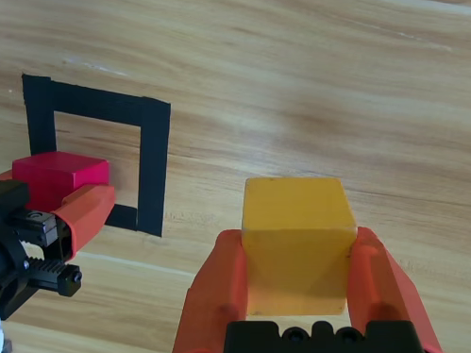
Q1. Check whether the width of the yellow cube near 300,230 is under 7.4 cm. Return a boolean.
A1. true

